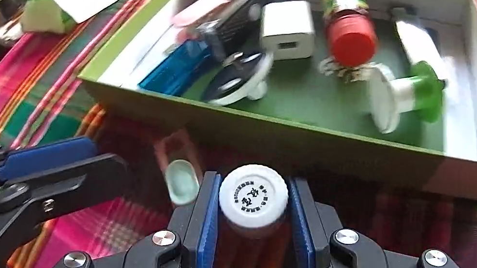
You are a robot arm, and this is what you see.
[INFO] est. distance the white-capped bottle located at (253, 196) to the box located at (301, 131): 3.2 cm
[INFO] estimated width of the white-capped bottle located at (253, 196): 2.7 cm
